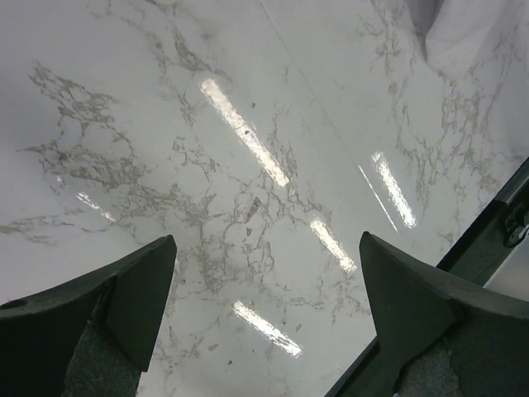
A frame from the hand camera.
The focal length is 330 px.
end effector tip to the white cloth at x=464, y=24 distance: 33.7 centimeters.
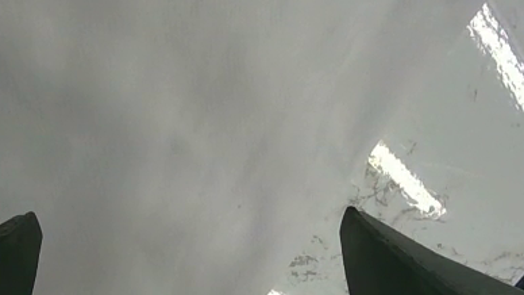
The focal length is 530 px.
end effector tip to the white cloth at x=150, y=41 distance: 6.1 centimeters.
